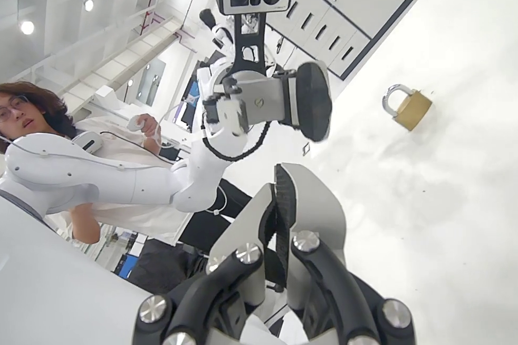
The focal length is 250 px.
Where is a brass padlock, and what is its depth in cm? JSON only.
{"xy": [408, 108], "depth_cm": 32.3}
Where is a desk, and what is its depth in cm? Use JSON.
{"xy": [502, 190], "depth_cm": 20.6}
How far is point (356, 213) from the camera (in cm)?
36.3
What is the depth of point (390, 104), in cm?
40.0
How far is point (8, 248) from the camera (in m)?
0.28
